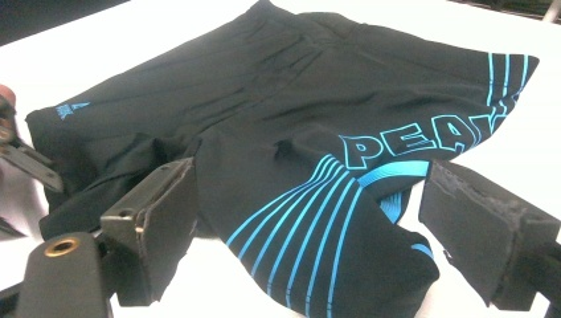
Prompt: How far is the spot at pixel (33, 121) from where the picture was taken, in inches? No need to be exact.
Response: Roughly 12 inches.

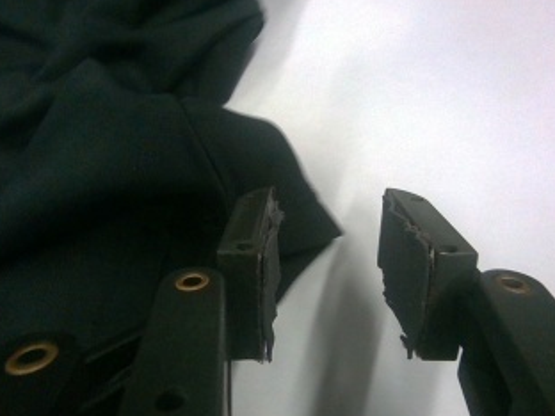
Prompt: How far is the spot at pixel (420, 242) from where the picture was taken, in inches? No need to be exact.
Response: Roughly 3 inches.

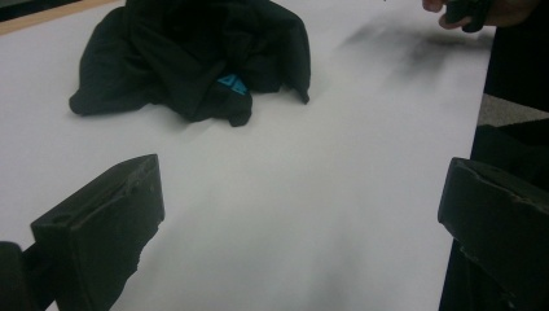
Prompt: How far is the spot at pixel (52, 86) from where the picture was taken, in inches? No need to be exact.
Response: Roughly 10 inches.

